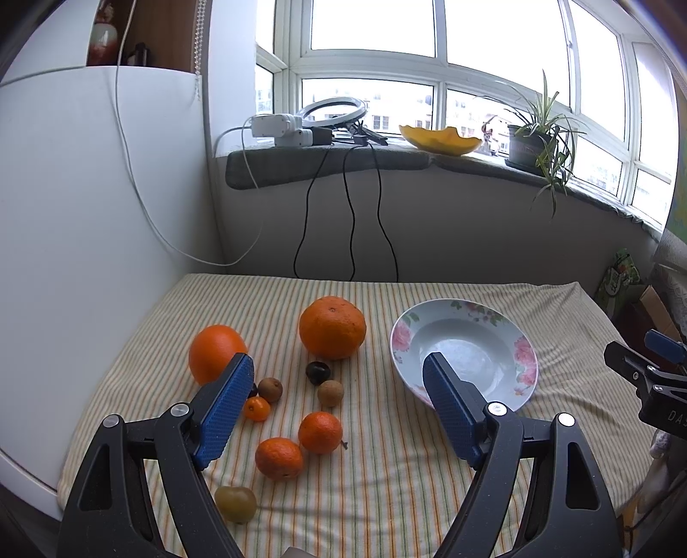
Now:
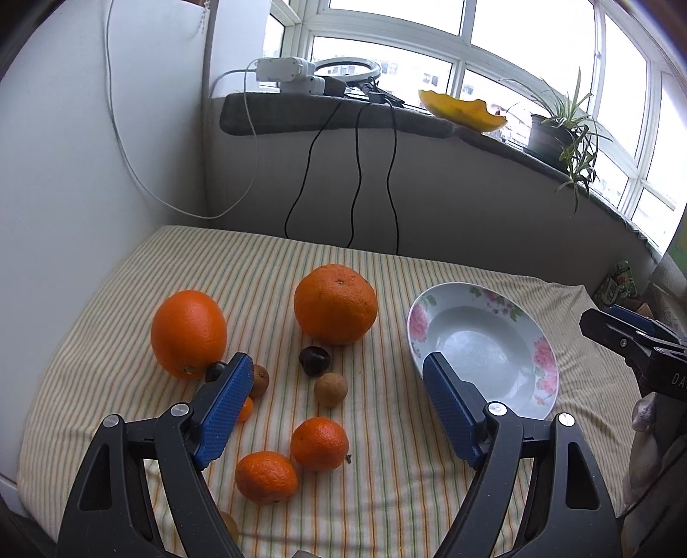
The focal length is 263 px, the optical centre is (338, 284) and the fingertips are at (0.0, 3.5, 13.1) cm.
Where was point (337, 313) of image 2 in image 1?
[330, 334]
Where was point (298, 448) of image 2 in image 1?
[303, 434]
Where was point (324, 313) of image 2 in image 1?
[321, 335]
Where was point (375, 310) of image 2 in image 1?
[363, 329]
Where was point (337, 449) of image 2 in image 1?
[331, 433]
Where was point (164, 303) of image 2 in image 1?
[196, 336]
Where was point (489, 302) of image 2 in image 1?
[470, 312]
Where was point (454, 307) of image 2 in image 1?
[436, 320]
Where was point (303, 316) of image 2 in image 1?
[306, 339]
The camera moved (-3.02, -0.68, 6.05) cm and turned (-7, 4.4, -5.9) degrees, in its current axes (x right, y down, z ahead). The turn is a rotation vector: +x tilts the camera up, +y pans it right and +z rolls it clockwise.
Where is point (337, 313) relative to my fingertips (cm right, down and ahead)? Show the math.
Match in image 1: (330, 334)
Lens distortion: small
Without the rotation = (330, 334) rotated by (7, -4.4, 5.9) degrees = (307, 299)
Disparity in x = 307 − 337 = -30 px
Pixels from centre = 307 − 338 = -31 px
Depth = (focal length × move right − pixels from centre × move ahead) / disparity = (263 × (-3.02) − (-31) × 6.05) / (-30) = (-794.26 − (-187.55)) / (-30) = -606.71 / (-30) = 20.2 cm
Right of the camera = (x − centre x) × depth / focal length = (337 − 338) × 20.2 / 263 = -0.1 cm
Down from the camera = (y − centre y) × depth / focal length = (313 − 284) × 20.2 / 263 = 2.2 cm
From the fingertips = (right, down, depth) − fingertips = (-0.1, 2.2, 20.2) − (0.0, 3.5, 13.1) = (-0.1, -1.3, 7.1) cm
Between the fingers? no
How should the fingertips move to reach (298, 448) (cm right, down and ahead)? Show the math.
Match in image 1: (303, 434)
Lens distortion: large, but it mostly cancels out here
Without the rotation = (303, 434) rotated by (7, -4.4, 5.9) degrees = (272, 391)
Disparity in y = 391 − 448 = -57 px
Pixels from centre = 391 − 284 = 107 px
Depth = (focal length × move down − pixels from centre × move ahead) / disparity = (263 × (-0.68) − 107 × 6.05) / (-57) = (-178.84 − 647.35) / (-57) = -826.19 / (-57) = 14.5 cm
Right of the camera ≈ -2.6 cm
Down from the camera ≈ 10.6 cm
From the fingertips = (right, down, depth) − fingertips = (-2.6, 10.6, 14.5) − (0.0, 3.5, 13.1) = (-2.6, 7.1, 1.4) cm
Between the fingers? no
